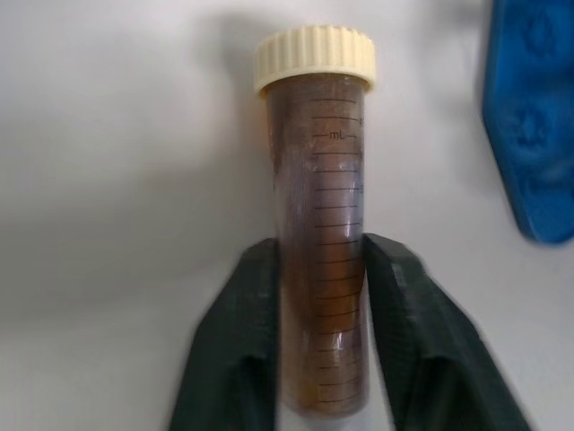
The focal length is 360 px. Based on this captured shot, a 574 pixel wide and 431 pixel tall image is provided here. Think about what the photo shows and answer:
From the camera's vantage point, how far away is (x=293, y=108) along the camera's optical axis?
0.277ft

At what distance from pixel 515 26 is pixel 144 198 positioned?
14.0 centimetres

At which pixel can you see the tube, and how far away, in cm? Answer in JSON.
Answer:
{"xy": [318, 206], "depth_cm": 8.6}

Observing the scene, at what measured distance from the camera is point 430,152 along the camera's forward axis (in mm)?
127

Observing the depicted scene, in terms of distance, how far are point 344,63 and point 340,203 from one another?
3.3cm

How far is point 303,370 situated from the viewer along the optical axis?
93 millimetres

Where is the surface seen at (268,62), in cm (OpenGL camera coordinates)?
(-0.5, 3.7, -8.5)

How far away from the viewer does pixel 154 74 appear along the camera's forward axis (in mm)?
100

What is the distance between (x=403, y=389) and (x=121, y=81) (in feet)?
0.336

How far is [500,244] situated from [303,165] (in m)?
0.099

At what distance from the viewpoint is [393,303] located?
0.230 feet

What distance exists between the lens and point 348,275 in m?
0.090

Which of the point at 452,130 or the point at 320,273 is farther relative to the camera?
the point at 452,130

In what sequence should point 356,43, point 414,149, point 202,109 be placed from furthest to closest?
point 414,149 → point 202,109 → point 356,43

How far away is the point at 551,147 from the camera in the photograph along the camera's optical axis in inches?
5.29

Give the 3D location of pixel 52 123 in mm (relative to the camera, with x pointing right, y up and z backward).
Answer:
(-64, 25, -95)

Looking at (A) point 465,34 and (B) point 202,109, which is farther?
(A) point 465,34

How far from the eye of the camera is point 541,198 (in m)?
0.134
